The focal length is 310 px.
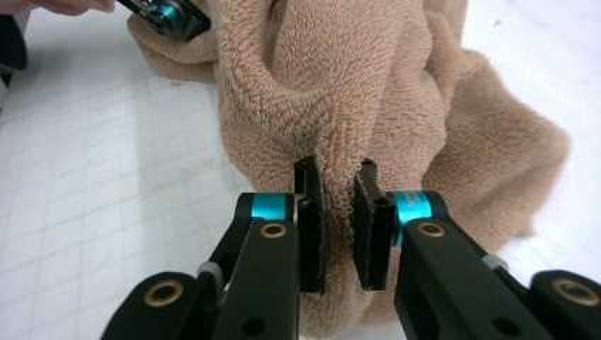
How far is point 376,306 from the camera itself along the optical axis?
0.399 feet

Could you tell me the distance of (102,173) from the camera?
0.674ft

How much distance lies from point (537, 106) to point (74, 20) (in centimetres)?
43.6

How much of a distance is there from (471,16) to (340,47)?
216 mm

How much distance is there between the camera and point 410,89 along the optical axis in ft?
0.372

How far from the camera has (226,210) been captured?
17.8 centimetres

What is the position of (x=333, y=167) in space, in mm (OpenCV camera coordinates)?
(10, -1, 93)

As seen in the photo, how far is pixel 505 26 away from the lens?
0.239m

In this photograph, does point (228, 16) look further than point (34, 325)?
No

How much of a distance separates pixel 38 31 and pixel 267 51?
0.346 metres

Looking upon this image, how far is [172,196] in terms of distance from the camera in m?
0.189

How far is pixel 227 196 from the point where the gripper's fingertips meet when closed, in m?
0.088

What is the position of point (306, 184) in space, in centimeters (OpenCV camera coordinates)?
(0.2, 0.4, 8.8)

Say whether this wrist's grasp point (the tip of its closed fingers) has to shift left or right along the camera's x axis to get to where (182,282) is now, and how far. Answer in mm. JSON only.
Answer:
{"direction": "left", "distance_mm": 31}

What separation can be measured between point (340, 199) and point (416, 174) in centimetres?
4.3

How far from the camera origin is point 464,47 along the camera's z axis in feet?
0.756

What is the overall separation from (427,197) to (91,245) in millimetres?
186

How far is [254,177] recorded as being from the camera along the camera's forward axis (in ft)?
0.458

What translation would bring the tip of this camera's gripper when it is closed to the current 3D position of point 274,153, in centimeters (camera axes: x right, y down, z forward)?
(-1.9, -1.5, 1.6)

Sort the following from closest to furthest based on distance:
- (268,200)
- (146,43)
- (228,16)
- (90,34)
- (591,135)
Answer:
(268,200) < (228,16) < (591,135) < (146,43) < (90,34)

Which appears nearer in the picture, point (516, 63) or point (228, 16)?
point (228, 16)

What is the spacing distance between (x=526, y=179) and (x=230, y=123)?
150 millimetres

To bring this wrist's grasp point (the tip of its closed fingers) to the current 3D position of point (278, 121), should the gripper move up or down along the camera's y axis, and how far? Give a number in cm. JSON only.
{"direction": "up", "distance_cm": 2.6}

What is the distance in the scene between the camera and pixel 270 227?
0.072 meters

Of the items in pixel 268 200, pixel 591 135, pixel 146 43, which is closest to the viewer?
pixel 268 200

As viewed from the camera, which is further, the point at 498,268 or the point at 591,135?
the point at 591,135

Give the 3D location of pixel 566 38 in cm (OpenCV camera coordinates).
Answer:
(19.6, -9.7, 22.5)
